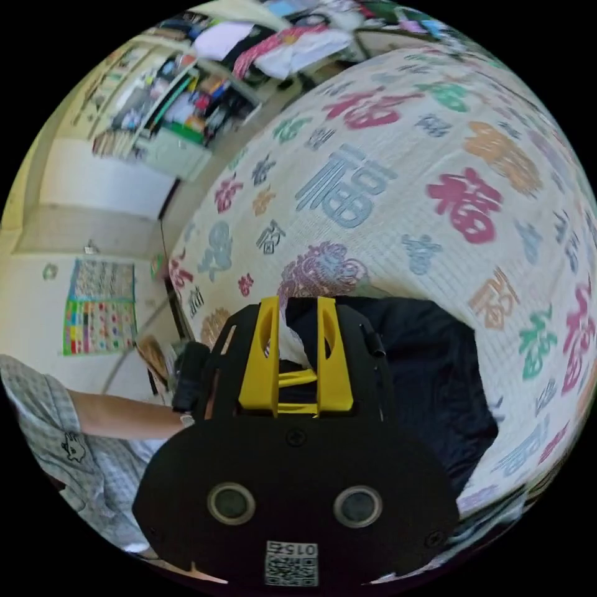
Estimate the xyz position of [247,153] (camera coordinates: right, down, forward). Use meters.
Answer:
(-0.153, -0.428, 0.381)

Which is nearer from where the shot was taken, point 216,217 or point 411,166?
point 411,166

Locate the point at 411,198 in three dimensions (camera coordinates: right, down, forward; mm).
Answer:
(165, -154, 200)

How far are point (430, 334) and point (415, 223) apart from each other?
153 millimetres

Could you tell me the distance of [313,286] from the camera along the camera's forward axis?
0.915 ft

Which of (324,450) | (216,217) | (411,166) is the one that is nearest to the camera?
(324,450)

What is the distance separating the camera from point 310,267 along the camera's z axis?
0.282m

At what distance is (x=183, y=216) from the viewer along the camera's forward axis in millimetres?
1536

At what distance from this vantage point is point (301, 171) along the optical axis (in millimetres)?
291

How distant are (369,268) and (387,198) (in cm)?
11.6

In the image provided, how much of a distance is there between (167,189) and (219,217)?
239.3 centimetres

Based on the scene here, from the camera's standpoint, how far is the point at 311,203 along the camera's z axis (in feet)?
0.923

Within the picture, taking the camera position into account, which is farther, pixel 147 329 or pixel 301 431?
pixel 147 329

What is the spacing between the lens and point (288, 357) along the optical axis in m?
0.304

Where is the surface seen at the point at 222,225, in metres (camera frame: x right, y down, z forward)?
(-0.202, -0.201, 0.406)

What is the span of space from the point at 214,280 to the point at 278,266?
0.680 feet

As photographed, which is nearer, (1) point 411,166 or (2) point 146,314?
(1) point 411,166

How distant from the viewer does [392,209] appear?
21.6 centimetres

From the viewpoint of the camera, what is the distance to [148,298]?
129.8 cm

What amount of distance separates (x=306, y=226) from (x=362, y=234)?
99 millimetres

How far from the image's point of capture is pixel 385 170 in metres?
0.215

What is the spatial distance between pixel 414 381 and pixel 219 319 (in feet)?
1.363

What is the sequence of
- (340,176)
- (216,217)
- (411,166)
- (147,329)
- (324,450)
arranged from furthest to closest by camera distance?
1. (147,329)
2. (216,217)
3. (340,176)
4. (411,166)
5. (324,450)
